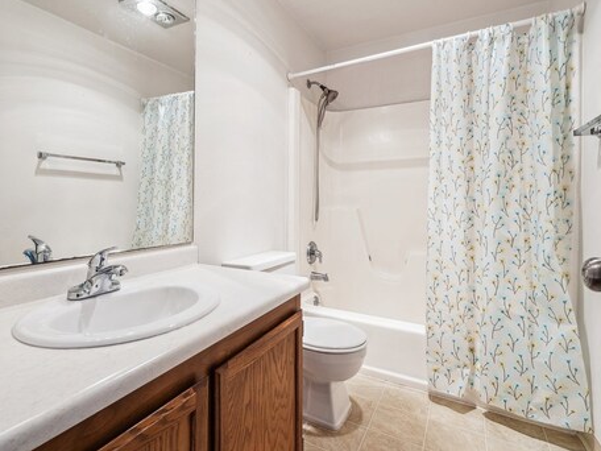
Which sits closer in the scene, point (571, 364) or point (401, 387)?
point (571, 364)

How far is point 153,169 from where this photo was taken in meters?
1.25

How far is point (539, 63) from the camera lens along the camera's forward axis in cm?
172

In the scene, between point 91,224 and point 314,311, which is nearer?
point 91,224

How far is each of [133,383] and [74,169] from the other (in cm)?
77

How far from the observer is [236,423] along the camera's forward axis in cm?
88

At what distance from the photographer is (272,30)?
2025mm

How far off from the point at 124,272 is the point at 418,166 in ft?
7.22

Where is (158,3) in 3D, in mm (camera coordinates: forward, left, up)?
(1230, 588, 918)

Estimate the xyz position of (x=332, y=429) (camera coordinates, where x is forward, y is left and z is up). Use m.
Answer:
(1.64, -0.14, -0.95)

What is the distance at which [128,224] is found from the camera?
3.84 ft

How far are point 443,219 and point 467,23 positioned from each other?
1573 mm

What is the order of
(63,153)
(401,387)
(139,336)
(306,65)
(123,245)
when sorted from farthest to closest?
(306,65)
(401,387)
(123,245)
(63,153)
(139,336)

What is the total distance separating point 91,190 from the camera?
3.44 feet

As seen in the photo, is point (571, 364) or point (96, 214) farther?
point (571, 364)

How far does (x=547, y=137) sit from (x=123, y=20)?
196 cm

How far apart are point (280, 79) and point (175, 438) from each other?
80.8 inches

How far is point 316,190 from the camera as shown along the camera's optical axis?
8.64 feet

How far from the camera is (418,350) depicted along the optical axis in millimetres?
2006

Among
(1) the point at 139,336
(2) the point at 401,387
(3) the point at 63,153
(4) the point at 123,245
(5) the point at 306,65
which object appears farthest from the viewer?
(5) the point at 306,65

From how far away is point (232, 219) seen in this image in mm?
1734

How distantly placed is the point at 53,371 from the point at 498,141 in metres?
2.02

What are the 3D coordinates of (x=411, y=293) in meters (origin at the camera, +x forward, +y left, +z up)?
(2.60, -0.81, -0.50)
